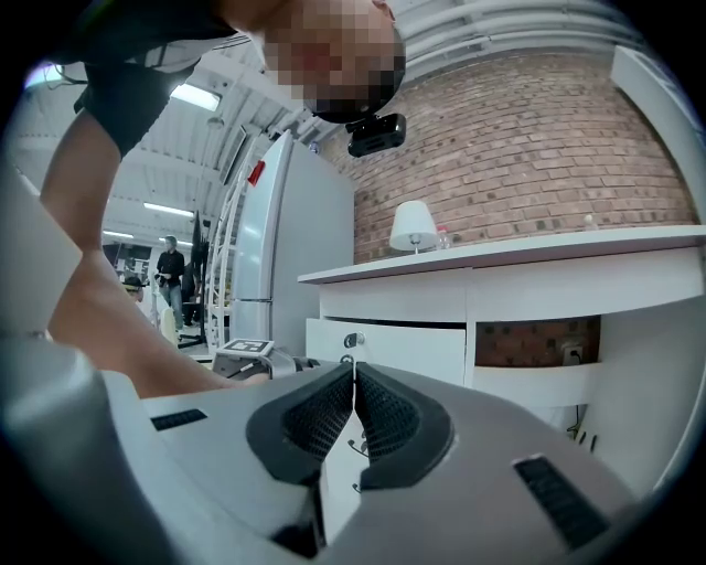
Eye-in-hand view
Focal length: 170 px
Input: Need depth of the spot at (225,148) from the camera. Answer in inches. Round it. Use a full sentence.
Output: Measured from the camera, the spot at (225,148) is 66 in away.
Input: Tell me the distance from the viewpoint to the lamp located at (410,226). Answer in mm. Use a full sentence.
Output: The depth of the lamp located at (410,226) is 598 mm.
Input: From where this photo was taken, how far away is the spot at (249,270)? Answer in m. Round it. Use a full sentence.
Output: The camera sees the spot at (249,270) at a depth of 0.61 m.
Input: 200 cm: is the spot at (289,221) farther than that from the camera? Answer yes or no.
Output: No.
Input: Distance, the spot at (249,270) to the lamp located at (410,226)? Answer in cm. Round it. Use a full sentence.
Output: distance from the spot at (249,270) to the lamp located at (410,226) is roughly 67 cm
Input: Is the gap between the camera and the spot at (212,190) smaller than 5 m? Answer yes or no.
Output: Yes.
